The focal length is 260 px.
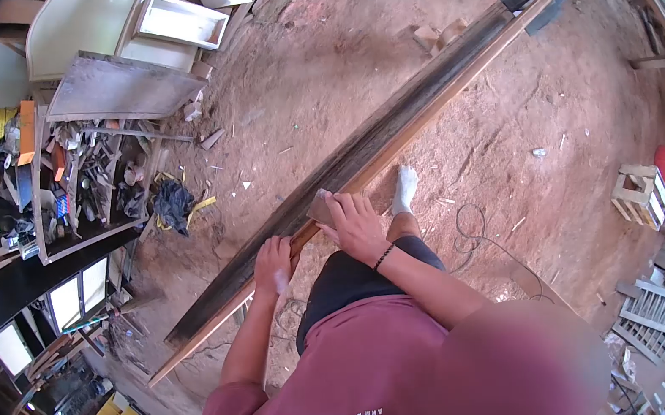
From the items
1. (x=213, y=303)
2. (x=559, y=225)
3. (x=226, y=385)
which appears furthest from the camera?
(x=559, y=225)

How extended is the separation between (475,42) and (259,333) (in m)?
0.871

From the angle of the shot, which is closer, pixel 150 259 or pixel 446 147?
pixel 446 147

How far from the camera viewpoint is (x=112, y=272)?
55.90 inches

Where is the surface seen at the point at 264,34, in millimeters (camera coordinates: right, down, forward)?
(-400, -979, 1202)

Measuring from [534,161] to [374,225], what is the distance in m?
1.299

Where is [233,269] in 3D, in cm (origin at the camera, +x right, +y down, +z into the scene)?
(-28.7, 18.0, 69.9)

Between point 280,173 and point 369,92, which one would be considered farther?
point 280,173

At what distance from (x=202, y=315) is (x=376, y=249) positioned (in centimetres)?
64.7

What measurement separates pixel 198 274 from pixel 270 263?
1.331 m

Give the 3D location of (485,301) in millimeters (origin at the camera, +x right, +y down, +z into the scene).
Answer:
(277, 174, 394)

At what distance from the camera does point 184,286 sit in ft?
5.449

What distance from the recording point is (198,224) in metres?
1.505

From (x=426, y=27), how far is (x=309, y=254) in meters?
1.430

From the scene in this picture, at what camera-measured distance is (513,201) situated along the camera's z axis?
1215mm

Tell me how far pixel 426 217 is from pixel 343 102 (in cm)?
74.8

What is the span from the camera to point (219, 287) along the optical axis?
721mm

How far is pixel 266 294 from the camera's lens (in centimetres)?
54.6

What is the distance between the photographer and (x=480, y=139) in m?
1.223

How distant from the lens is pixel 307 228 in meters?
0.570

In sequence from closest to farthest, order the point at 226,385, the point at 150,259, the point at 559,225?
the point at 226,385 < the point at 559,225 < the point at 150,259

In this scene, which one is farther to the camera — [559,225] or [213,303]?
[559,225]

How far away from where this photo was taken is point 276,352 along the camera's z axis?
1.615m
